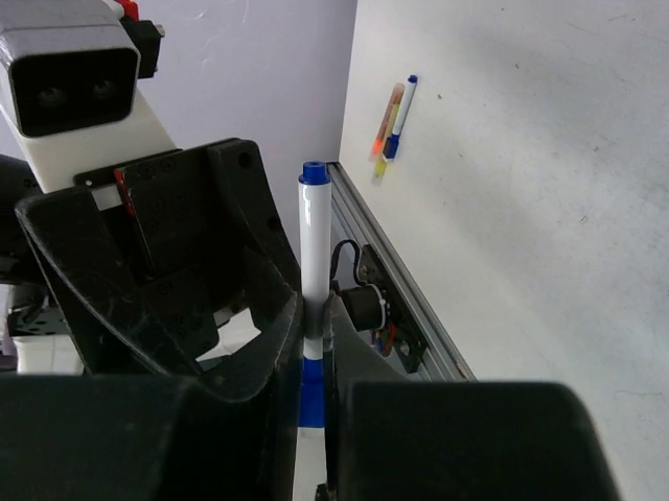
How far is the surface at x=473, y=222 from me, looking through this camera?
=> about 380 mm
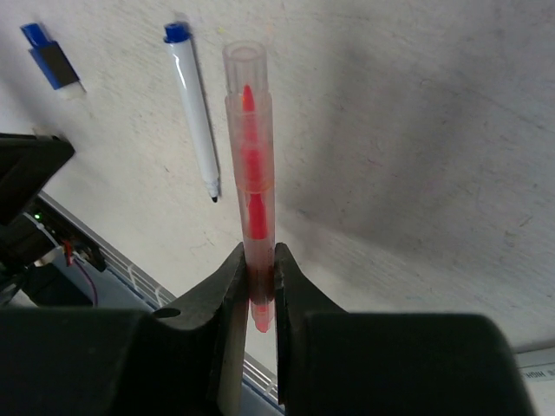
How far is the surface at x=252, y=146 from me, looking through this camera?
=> about 101 mm
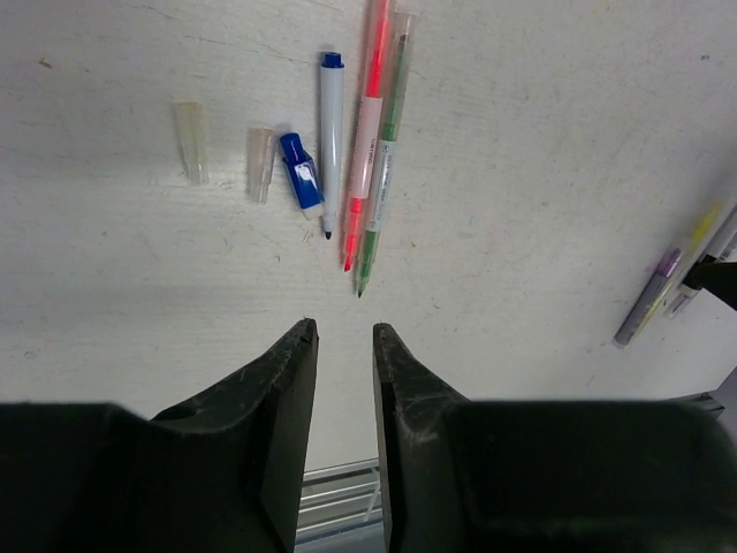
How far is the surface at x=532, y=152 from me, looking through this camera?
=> about 265 mm
